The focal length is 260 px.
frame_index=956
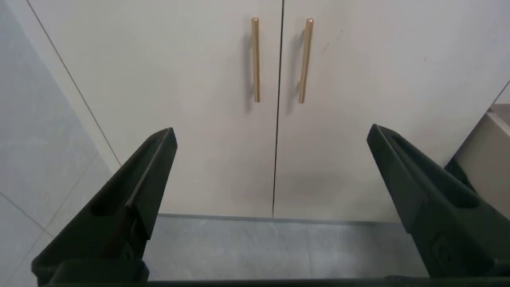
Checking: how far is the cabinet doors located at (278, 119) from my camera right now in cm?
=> 59.3
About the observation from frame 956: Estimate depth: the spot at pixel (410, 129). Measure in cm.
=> 59.3
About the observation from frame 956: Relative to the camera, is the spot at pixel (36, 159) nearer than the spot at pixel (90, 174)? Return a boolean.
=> True
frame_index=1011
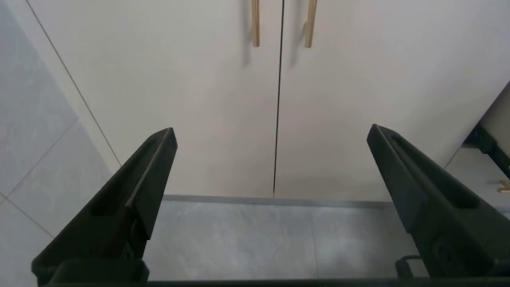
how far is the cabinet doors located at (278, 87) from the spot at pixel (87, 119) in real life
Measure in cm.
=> 47.9
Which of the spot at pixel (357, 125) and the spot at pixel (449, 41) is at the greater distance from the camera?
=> spot at pixel (357, 125)
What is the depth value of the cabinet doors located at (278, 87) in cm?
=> 53.8
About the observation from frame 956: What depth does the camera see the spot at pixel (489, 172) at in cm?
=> 57.8
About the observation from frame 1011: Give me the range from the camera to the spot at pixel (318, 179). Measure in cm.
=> 73.0
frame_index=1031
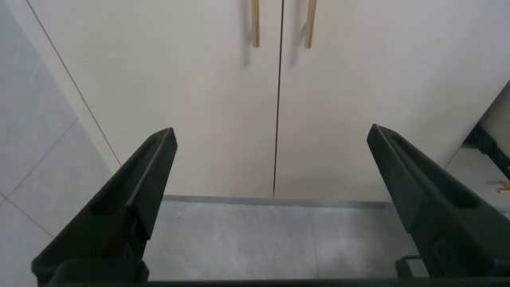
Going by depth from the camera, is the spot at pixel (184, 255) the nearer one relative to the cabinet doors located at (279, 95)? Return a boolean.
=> False
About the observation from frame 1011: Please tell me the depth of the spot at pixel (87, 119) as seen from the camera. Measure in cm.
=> 64.2
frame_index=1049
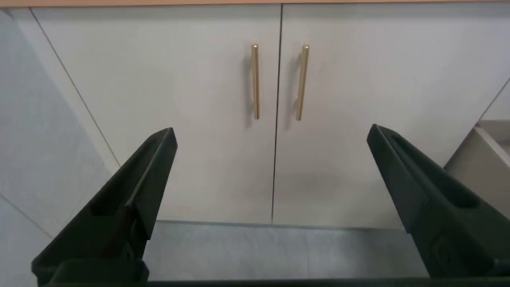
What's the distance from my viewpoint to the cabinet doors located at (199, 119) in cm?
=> 61.0
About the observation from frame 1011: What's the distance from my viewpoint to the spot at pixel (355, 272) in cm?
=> 64.8
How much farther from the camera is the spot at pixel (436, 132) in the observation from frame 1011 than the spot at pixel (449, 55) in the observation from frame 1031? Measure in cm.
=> 11.9
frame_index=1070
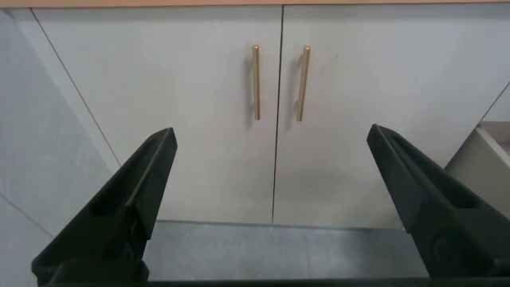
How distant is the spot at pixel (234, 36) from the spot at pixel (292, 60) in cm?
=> 11.8
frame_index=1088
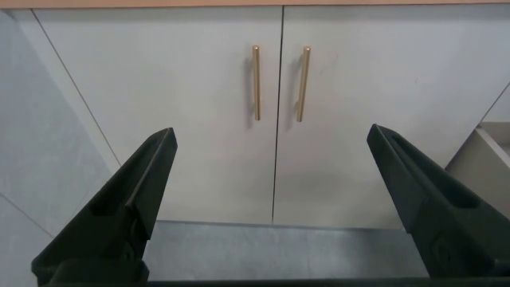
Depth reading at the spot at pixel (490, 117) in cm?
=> 56.3
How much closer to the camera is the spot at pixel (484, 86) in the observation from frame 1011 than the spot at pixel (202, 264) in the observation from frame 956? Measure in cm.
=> 24.1
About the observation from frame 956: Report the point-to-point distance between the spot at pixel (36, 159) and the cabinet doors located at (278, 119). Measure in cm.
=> 51.9
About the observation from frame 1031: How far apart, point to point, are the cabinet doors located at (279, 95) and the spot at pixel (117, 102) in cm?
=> 36.8
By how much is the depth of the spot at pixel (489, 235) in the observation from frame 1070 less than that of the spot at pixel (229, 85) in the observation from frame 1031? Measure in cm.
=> 47.0
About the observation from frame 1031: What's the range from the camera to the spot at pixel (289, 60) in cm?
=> 49.6
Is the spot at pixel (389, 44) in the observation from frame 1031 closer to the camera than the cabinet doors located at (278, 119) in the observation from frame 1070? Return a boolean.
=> True
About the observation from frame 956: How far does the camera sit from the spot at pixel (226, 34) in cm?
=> 47.3
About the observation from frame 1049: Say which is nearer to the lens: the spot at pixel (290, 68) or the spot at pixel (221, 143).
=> spot at pixel (290, 68)
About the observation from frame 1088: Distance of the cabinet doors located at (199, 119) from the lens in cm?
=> 61.0
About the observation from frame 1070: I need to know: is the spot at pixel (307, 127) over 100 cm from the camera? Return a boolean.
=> False
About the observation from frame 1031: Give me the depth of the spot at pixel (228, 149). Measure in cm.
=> 66.6
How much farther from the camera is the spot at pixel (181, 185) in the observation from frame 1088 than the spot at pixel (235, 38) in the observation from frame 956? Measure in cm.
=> 32.0
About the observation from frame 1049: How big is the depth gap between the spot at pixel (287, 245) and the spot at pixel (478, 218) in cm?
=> 73.7
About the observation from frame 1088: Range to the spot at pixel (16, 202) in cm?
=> 49.5
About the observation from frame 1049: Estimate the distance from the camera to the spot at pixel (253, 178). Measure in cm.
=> 75.1
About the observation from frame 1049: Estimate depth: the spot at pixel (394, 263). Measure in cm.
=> 77.7
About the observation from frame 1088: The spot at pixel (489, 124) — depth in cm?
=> 57.9
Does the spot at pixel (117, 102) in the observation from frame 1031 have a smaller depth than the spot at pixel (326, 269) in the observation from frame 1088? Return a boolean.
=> True
